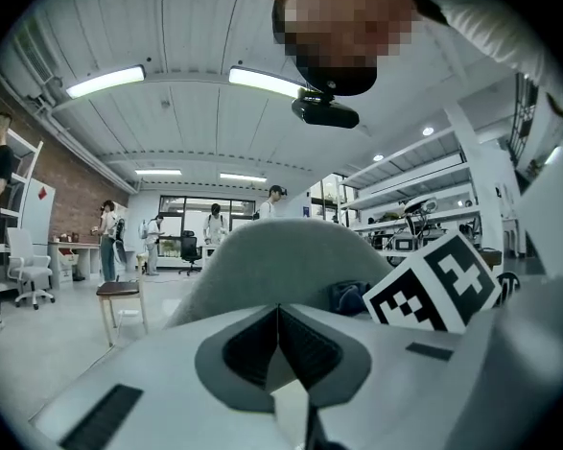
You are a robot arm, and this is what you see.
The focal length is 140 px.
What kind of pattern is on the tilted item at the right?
Black and white square marker patterns
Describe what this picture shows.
A fisheye view from a gripper over a pale surface in a bright workshop-like room, with several people standing in the background and shelves on the right.
Quick one: depth of the point at (147,203)? Give it in feet. No need to be exact. Digits only.
12
I need to know if the point at pixel (351,295) is closer than 0.36 ft to the camera. Write 1 for yes and 0 for no.
0
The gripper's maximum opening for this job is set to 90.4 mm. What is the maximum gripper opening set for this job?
90.4 mm
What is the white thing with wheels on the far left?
An office chair
Estimate the true distance between the point at (228,126) and the point at pixel (351,295). Give it in feet. No need to be exact. Digits only.
10
Could you check if the point at (272,126) is closer to the camera than 5 ft? Write 1 for yes and 0 for no.
0
